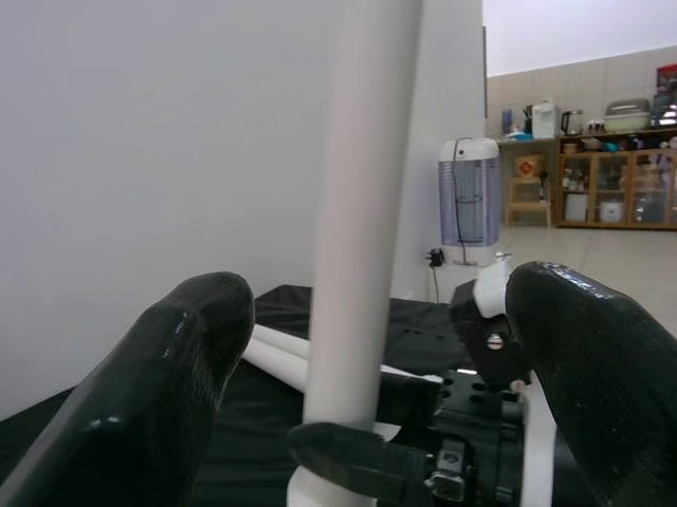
Q1. Pixel <562, 273> is how far from the camera?
A1. 0.086 metres

Q2. Pixel <178, 340> is how far from the camera?
A2. 0.067 metres

Q3. Pixel <370, 433> is how far from the camera?
A3. 0.167 metres

Q4. Pixel <648, 371> is how far from the camera?
A4. 0.062 metres

Q5. Pixel <451, 222> is how far from the camera?
A5. 1.243 metres

Q6. Pixel <645, 442> is how far from the camera?
A6. 0.061 metres

Q7. pixel <330, 434> further than 0.2 metres from cam
A7. no

Q8. How much distance lies between pixel <451, 222> and pixel <645, 442>, point to point?
A8. 1.219 metres

